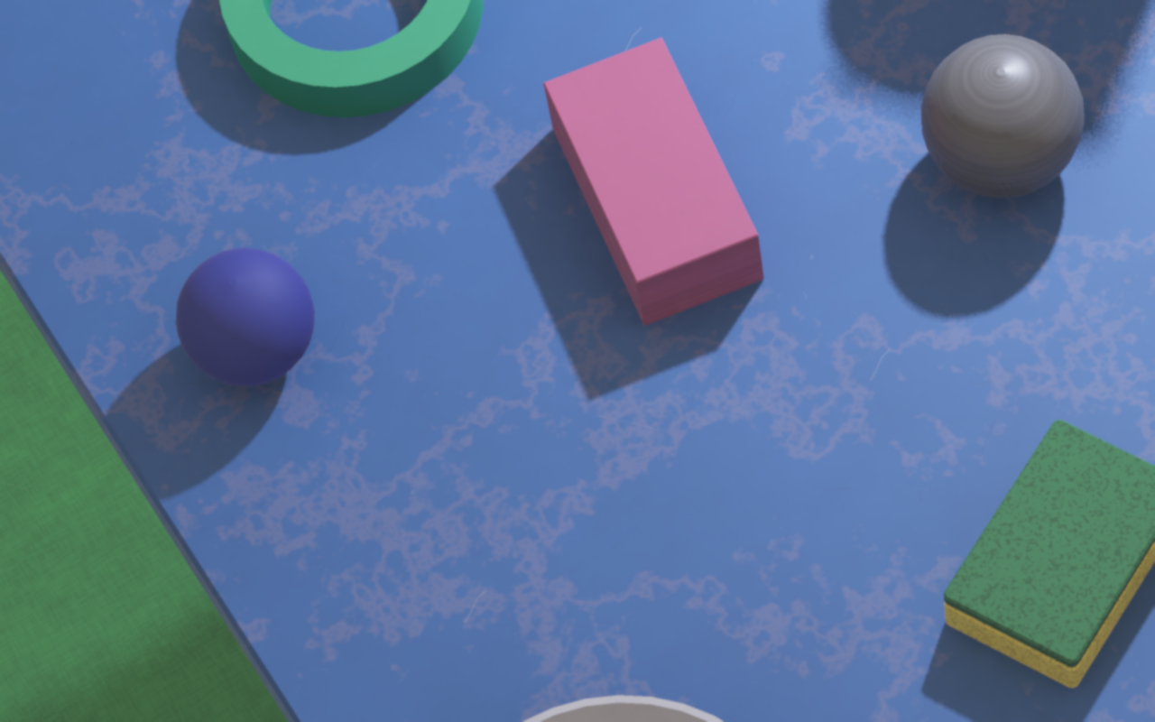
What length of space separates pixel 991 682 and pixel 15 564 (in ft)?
3.408

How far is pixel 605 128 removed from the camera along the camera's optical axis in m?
1.664

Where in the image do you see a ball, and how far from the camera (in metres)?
(244, 317), 1.619 metres

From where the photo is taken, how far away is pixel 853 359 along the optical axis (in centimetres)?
164.0

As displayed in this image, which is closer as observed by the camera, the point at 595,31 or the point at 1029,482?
the point at 1029,482

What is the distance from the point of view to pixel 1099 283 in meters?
1.645

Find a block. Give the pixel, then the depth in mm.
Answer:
(654, 181), 1649 mm

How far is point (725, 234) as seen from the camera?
1633 mm

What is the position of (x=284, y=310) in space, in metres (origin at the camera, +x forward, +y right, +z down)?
(1.625, -0.118, -0.020)

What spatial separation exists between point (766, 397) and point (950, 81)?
0.148 meters

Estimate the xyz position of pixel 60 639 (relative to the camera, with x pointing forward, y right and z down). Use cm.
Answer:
(244.2, -31.3, 16.9)

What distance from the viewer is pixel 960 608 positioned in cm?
155.5

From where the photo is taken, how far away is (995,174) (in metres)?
1.628

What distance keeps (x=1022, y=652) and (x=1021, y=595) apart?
0.87 inches

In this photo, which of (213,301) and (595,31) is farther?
(595,31)

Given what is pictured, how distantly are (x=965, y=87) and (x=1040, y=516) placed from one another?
18.1 centimetres

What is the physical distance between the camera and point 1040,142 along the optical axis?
1.621m

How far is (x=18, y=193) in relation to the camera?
1723 millimetres
